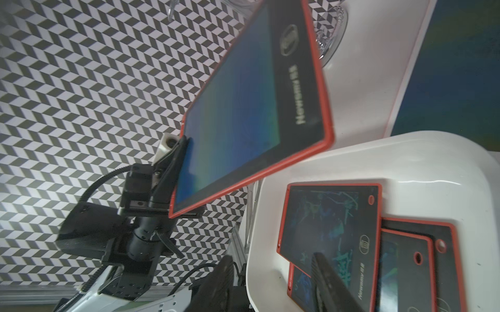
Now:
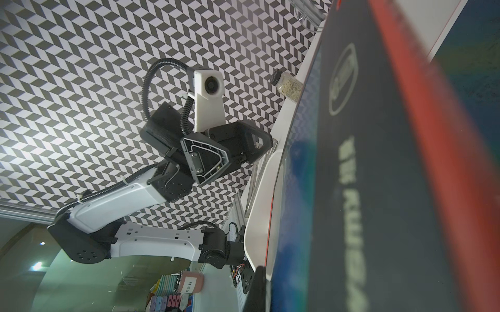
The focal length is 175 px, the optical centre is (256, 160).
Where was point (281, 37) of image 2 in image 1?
hidden
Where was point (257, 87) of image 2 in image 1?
hidden
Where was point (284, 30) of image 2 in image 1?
hidden
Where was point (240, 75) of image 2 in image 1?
hidden
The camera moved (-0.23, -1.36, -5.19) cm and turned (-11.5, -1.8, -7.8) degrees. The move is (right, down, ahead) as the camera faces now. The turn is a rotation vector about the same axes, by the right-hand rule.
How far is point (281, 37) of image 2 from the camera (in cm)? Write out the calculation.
In image 1: hidden, so can't triangulate
Estimated depth ≈ 65.1 cm
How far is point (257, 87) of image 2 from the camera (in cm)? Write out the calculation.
In image 1: hidden, so can't triangulate
Estimated depth ≈ 69.5 cm
